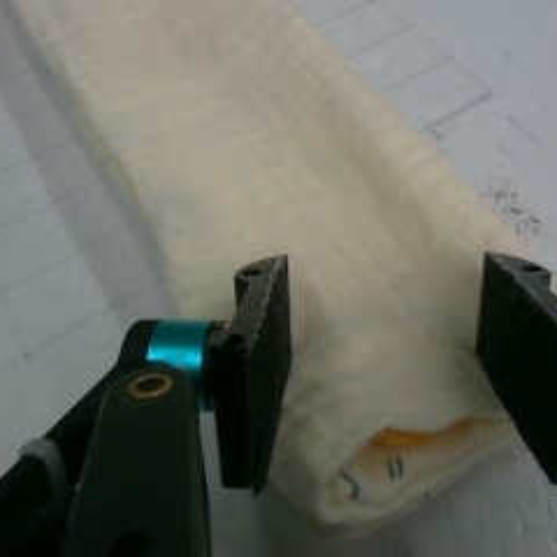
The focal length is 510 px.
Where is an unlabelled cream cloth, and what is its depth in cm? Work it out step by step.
Pixel: (270, 163)
Endpoints: (167, 280), (419, 137)
Size in pixels = √((419 - 167)² + (280 - 137)²) = 290 px
Real size ≈ 7.5 cm
Depth = focal length · real size / size in pixels = 510 · 7.5 / 290 = 13.2 cm
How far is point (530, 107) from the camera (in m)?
0.147
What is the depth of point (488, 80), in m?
0.153
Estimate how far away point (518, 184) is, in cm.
13.3
